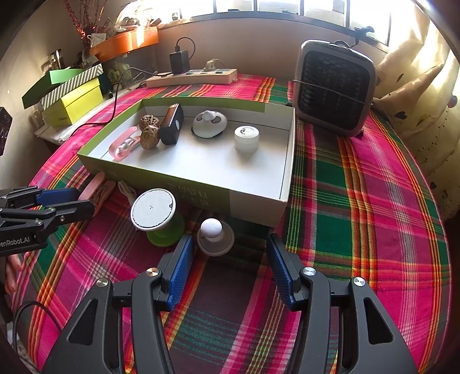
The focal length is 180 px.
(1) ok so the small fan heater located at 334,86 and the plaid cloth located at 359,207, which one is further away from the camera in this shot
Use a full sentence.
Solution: Of the small fan heater located at 334,86 and the plaid cloth located at 359,207, the one with the larger depth is the small fan heater.
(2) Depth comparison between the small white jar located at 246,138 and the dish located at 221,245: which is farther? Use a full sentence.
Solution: Of the small white jar located at 246,138 and the dish located at 221,245, the one farther from the camera is the small white jar.
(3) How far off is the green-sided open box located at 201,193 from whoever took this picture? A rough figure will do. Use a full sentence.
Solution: Relative to the camera, the green-sided open box located at 201,193 sits at a depth of 0.12 m.
